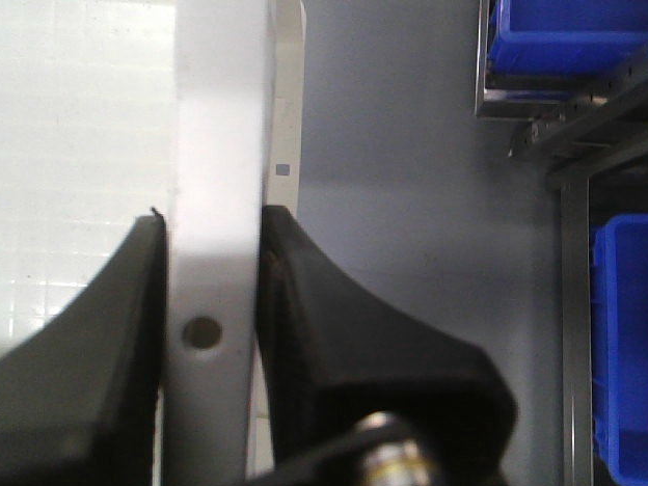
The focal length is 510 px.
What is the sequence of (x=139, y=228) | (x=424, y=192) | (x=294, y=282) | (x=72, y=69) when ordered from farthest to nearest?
(x=424, y=192), (x=72, y=69), (x=139, y=228), (x=294, y=282)

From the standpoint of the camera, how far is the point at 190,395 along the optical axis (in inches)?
3.64

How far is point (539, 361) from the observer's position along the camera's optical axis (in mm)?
941

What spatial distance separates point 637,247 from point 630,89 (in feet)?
1.10

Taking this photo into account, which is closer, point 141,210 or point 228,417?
point 228,417

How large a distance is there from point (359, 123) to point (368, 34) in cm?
17.7

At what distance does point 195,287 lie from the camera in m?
0.09

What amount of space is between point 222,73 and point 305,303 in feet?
0.15

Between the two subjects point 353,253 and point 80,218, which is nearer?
point 80,218

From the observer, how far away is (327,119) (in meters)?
1.05

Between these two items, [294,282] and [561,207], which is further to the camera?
[561,207]

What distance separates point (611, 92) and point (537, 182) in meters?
0.20

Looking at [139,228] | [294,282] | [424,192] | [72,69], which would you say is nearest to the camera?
[294,282]

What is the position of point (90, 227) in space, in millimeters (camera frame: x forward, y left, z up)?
(293, 132, 9)

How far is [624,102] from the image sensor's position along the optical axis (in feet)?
2.64

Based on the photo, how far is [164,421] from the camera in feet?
0.31

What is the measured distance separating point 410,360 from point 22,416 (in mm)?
41

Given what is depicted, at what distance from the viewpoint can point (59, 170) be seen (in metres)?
0.29

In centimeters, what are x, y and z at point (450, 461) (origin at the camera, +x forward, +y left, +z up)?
(6.4, -1.5, -2.7)

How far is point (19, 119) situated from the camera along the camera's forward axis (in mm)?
292

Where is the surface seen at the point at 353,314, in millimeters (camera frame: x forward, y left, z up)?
(70, -4, -10)

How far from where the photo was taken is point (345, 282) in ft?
0.27

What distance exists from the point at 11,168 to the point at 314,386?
299 millimetres
